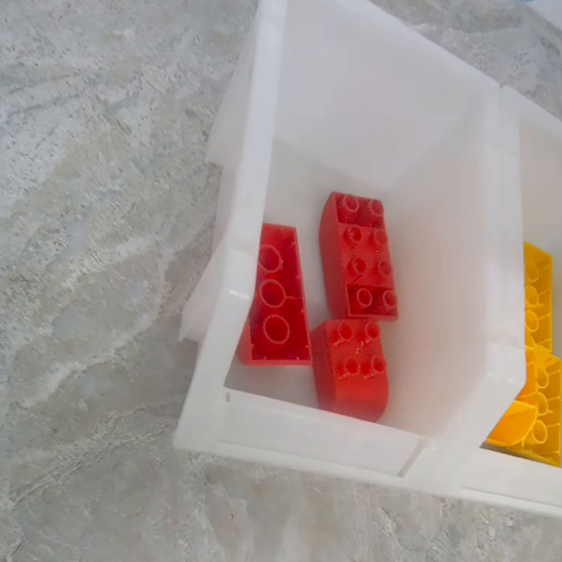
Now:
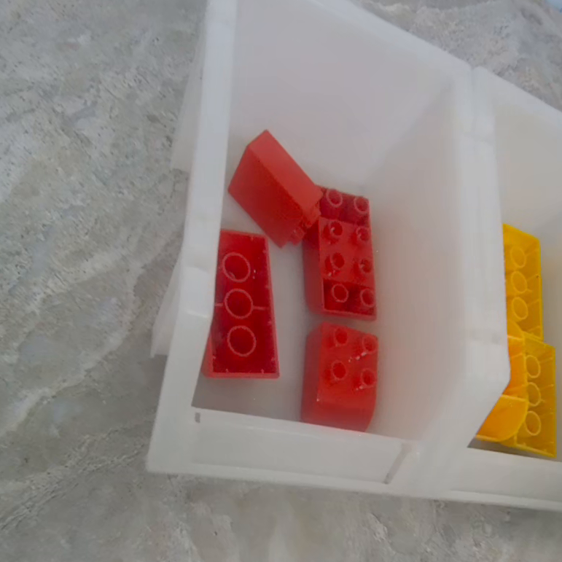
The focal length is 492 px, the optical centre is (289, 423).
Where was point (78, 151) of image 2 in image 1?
[118, 139]
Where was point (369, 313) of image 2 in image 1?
[390, 314]
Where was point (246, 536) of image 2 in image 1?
[261, 521]
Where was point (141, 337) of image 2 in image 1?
[170, 321]
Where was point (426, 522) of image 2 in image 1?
[433, 521]
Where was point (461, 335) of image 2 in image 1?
[481, 336]
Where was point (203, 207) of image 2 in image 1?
[249, 194]
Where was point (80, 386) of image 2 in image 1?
[110, 363]
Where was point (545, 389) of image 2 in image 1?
[552, 400]
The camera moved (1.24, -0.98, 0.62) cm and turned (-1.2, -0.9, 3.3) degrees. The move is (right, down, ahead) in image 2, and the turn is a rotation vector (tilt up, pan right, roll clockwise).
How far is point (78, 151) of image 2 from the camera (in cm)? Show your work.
Same point in image 1: (118, 139)
Lens distortion: small, but non-square pixels can throw off triangulation
Depth ~ 22.6 cm
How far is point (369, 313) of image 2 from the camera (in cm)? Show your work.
Same point in image 1: (390, 314)
Lens distortion: small, but non-square pixels can throw off triangulation
Depth ~ 24.7 cm
